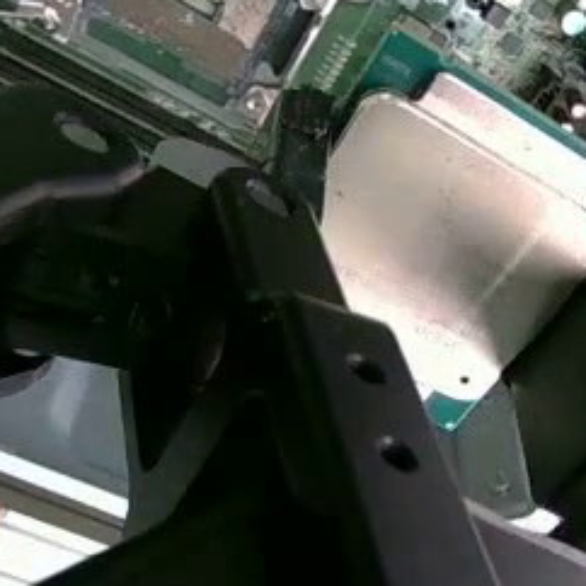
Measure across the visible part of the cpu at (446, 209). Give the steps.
Physical size ≈ 4.6 cm
Opposite edges: (348, 121), (557, 309)
Size in pixels = √((557 - 348)² + (309 - 121)²) = 281 px
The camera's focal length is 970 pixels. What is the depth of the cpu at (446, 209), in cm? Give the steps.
Distance = focal length · physical size / size in pixels = 970 · 4.6 / 281 = 15.9 cm
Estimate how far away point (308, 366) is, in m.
0.088
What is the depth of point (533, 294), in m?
0.158
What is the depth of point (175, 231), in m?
0.114
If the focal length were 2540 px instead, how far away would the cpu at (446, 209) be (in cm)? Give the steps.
Distance = focal length · physical size / size in pixels = 2540 · 4.6 / 281 = 41.6 cm
